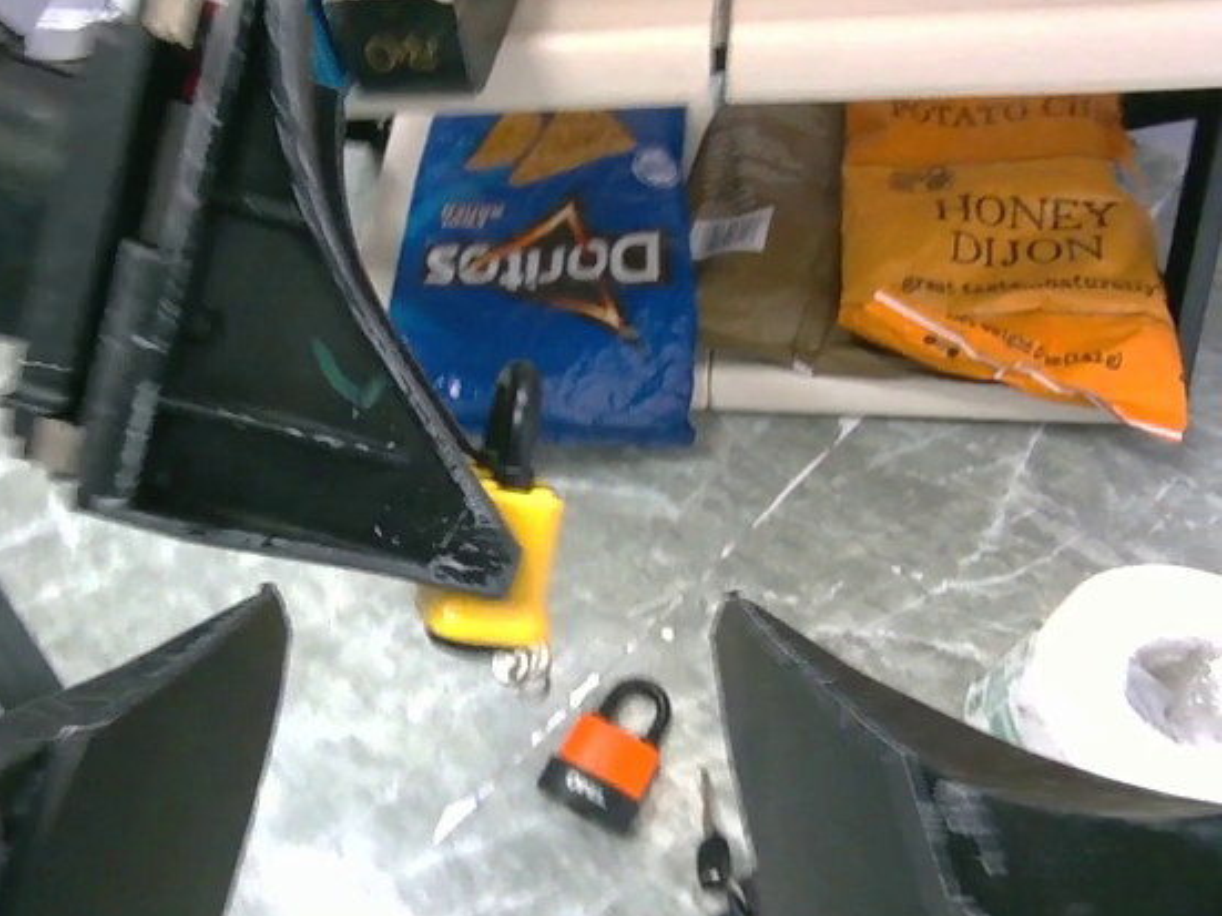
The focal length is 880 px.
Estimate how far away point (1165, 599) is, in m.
0.325
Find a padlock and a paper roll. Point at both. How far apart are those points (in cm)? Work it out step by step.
Padlock: at (604, 772), depth ≈ 39.7 cm
Paper roll: at (1112, 690), depth ≈ 31.2 cm
Gap across the image ≈ 18.5 cm
Depth gap = 39.7 - 31.2 = 8.5 cm
Distance = sqrt(gap across the image^2 + depth gap^2) = sqrt(18.5^2 + 8.5^2) = 20.4 cm
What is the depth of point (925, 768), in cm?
7.7
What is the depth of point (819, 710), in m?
0.095
